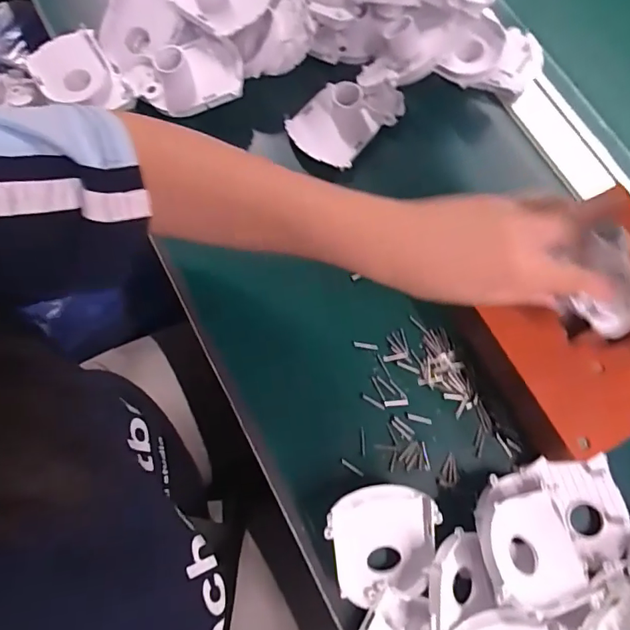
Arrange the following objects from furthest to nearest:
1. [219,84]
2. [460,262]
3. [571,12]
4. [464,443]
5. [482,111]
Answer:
[571,12], [482,111], [219,84], [464,443], [460,262]

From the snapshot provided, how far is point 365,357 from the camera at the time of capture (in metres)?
0.398

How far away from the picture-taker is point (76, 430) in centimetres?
25.4

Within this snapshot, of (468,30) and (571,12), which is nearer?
(468,30)

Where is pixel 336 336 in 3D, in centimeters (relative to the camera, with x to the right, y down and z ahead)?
(1.7, 1.7, 40.1)

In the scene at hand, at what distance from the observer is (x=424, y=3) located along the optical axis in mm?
442

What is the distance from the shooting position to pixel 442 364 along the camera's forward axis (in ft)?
1.297

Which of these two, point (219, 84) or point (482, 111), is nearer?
point (219, 84)

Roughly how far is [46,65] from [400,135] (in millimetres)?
324

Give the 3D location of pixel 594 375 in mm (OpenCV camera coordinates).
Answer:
(183, 39, 325)

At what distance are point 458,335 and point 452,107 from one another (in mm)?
218

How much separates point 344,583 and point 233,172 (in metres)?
0.277

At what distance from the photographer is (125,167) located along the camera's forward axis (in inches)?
11.84

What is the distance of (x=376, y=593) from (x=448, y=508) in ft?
0.252

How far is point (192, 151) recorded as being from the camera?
31.2 centimetres

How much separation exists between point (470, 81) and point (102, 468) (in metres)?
0.420

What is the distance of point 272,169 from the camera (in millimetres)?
310

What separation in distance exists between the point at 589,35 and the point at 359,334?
4.346 feet

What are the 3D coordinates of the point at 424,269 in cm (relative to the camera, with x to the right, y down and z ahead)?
(6.6, -2.7, 29.7)

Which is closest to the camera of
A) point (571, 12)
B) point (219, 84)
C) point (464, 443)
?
point (464, 443)

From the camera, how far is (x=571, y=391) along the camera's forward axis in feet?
1.069

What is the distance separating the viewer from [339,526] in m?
0.321

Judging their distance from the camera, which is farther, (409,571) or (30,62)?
(30,62)
